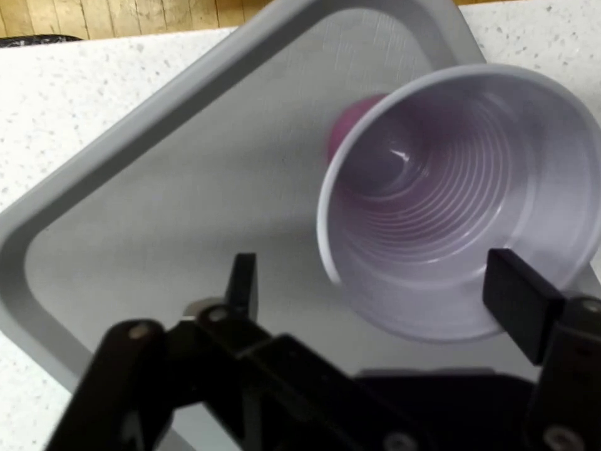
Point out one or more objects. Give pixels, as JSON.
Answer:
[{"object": "purple plastic cup", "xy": [464, 194]}]

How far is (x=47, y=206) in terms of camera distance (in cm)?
24.1

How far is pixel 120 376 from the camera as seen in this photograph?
91 millimetres

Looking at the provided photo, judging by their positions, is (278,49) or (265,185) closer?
(278,49)

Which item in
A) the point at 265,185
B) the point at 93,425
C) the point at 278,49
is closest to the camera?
the point at 93,425

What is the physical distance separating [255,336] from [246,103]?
16.6cm

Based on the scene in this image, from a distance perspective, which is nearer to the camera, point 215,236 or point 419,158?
point 419,158

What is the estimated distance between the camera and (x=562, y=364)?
8.8cm

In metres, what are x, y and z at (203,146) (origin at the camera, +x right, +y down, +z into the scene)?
(-0.053, -0.043, 0.248)

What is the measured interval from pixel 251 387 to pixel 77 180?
0.614ft

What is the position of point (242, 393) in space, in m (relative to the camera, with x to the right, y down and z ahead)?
(-0.012, 0.036, 0.098)

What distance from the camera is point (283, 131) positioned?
24.8 centimetres

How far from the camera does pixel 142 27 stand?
3.289 ft

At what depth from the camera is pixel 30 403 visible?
0.999 ft

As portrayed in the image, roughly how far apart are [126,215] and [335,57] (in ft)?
0.474

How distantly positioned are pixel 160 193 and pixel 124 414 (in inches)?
7.37

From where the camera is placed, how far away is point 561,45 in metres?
0.245

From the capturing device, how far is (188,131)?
0.244m
